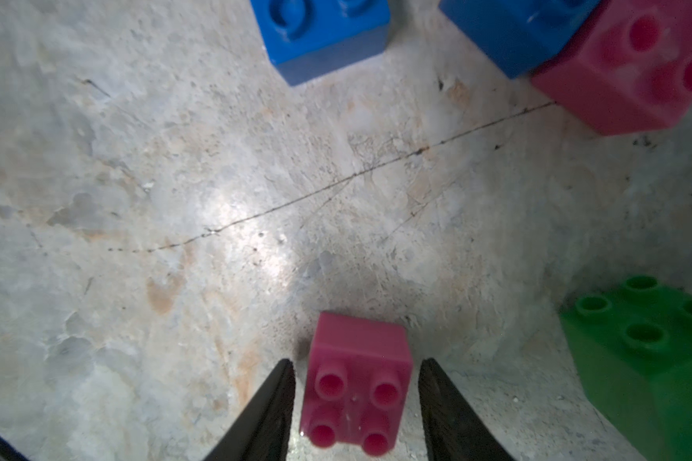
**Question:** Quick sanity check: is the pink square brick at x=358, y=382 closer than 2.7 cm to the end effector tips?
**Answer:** Yep

